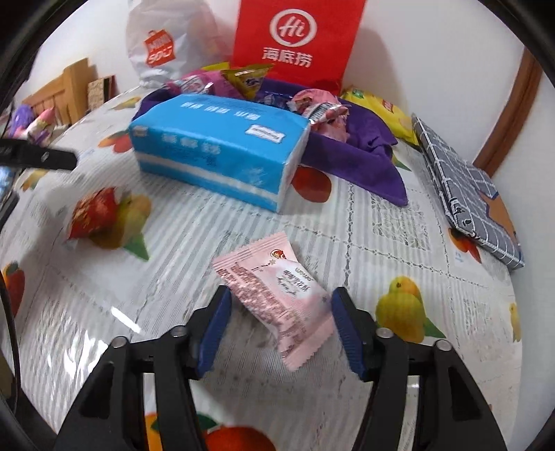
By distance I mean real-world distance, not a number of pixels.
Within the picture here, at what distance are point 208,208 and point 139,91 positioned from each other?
44.5cm

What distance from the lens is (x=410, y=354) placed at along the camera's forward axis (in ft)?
0.188

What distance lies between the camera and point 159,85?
1.129ft

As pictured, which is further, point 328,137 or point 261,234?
point 328,137

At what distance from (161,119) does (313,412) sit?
237 mm

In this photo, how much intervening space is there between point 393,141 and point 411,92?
0.795 feet

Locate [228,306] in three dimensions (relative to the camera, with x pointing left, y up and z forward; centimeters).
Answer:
(2.6, -3.5, 9.9)

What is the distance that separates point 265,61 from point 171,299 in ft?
1.391

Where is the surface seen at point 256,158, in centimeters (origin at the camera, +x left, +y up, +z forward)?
(1.7, 5.1, 13.4)

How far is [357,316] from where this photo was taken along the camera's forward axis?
0.076m

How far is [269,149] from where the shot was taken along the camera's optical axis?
134mm

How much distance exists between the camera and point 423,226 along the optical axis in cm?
20.6

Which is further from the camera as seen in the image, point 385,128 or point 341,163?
point 385,128

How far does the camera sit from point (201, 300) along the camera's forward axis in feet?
0.397

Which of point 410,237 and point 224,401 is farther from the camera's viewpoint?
point 410,237

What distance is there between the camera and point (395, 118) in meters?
0.341

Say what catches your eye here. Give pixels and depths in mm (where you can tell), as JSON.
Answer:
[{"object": "pink crinkled snack packet", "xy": [278, 299], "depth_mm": 100}, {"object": "blue tissue pack", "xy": [219, 149], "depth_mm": 136}, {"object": "fruit-printed lace tablecloth", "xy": [381, 215]}, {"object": "purple cloth", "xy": [350, 156], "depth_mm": 202}, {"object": "red snack packet", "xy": [94, 215]}]

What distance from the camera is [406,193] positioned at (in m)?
0.235
